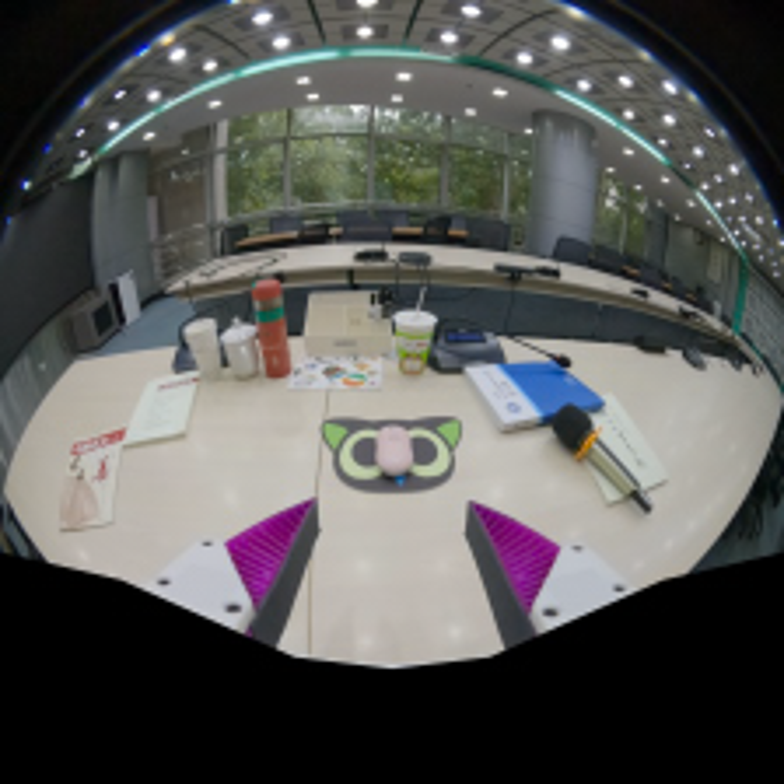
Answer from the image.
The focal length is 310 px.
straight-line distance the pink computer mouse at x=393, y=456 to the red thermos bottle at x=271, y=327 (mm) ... 382
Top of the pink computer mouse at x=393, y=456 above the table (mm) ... 35
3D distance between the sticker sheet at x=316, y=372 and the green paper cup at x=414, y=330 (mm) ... 249
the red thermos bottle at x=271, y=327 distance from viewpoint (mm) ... 607
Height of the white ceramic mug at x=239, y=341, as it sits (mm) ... 118
